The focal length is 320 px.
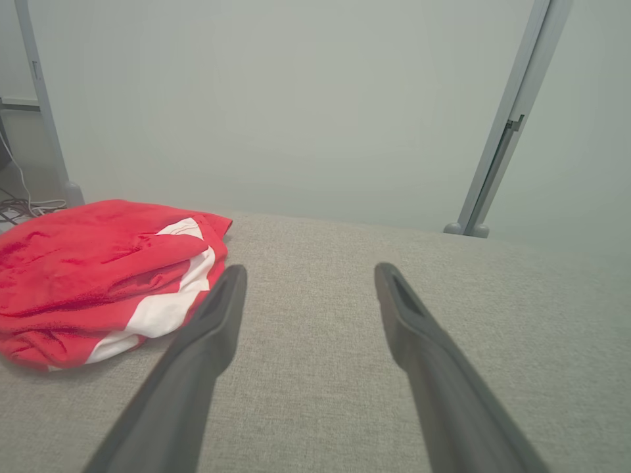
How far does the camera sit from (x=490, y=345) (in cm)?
25.8

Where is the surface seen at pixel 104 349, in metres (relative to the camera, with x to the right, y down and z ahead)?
(-0.135, 0.073, 0.208)

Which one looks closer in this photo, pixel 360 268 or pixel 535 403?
pixel 535 403

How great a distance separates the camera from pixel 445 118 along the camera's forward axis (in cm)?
68.3

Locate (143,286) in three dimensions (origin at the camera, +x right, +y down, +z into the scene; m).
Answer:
(-0.128, 0.037, 0.244)

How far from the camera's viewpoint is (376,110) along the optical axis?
0.680 metres

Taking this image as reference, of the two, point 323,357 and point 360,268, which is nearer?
point 323,357

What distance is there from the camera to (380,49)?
2.044 ft

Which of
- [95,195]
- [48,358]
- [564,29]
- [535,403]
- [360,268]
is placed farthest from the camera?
[95,195]

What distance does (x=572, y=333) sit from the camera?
0.919 feet

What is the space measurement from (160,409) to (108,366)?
7.77 inches

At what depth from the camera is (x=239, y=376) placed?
21.6 cm

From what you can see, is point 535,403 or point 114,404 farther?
point 535,403

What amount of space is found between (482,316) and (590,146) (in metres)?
0.680

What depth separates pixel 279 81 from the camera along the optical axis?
0.655 metres

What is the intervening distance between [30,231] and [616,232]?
1.141 meters

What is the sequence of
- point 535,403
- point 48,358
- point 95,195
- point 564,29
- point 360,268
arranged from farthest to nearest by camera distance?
point 95,195 > point 564,29 > point 360,268 > point 535,403 > point 48,358

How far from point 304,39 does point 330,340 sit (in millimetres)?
590

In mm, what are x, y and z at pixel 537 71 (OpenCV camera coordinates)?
(449, -333, 637)

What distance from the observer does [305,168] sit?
74.5 cm

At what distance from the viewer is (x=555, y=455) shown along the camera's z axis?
0.621ft

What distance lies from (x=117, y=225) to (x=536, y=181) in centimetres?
84.4

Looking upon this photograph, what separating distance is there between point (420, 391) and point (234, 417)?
0.160m
